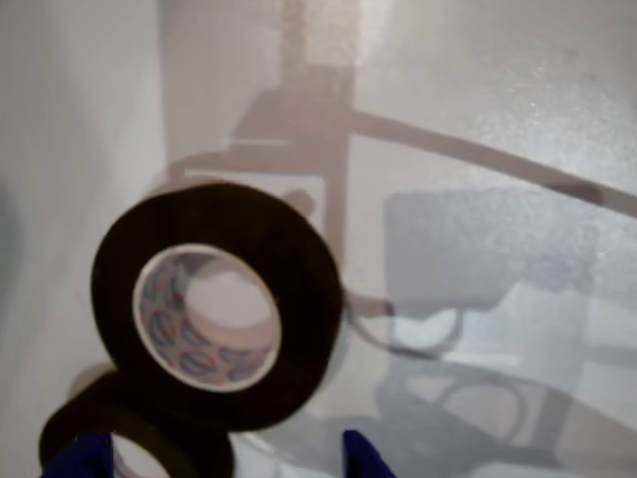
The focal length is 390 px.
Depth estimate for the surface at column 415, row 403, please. 12.6 centimetres
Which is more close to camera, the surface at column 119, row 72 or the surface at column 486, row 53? the surface at column 486, row 53
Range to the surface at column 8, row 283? 15.3 centimetres
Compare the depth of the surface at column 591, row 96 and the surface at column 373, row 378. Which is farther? the surface at column 373, row 378
